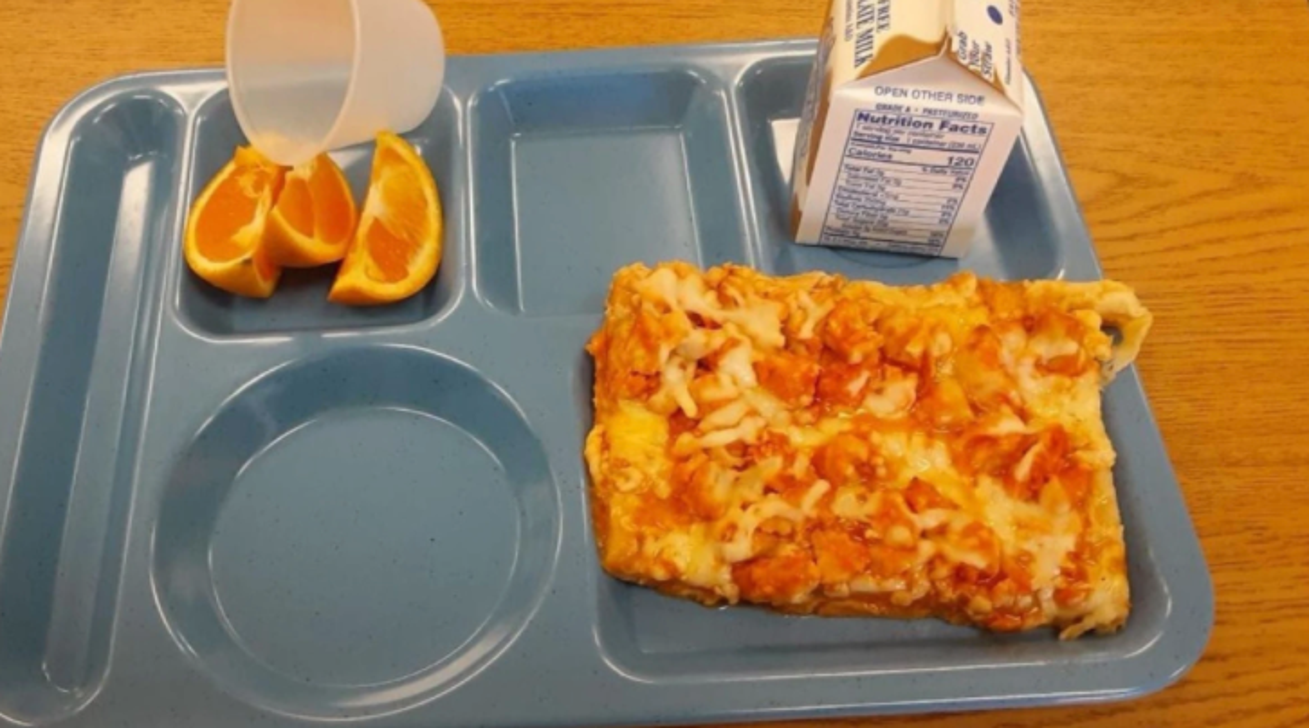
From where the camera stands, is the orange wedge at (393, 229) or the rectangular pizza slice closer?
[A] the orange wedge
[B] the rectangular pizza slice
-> B
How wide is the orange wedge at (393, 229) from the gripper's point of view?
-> 1.1 in
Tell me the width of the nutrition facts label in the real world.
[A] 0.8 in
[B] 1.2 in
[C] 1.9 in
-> C
